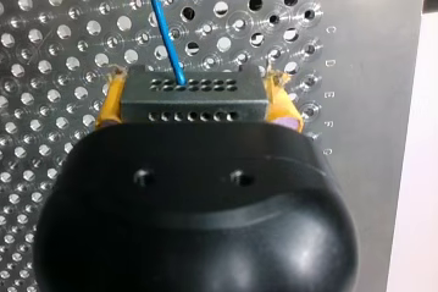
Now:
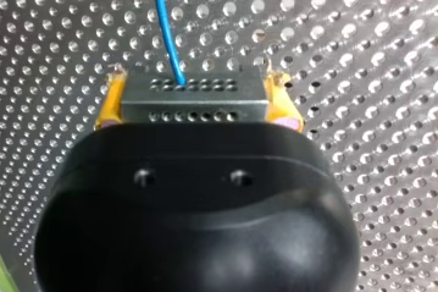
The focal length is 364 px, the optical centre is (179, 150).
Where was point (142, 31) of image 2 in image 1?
out of view
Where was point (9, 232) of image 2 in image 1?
out of view
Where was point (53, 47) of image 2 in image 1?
out of view
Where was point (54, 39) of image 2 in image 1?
out of view
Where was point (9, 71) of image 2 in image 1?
out of view
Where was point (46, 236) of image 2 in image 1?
on the gripper
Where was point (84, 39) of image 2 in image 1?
out of view
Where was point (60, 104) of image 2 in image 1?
out of view
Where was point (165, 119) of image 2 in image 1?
moved
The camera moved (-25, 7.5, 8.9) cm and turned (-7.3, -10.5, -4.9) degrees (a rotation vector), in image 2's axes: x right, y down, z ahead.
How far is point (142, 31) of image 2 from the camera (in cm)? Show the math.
In image 1: out of view, so can't triangulate
Depth ≈ 29.3 cm
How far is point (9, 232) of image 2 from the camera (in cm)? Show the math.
In image 1: out of view, so can't triangulate
Depth ≈ 47.7 cm
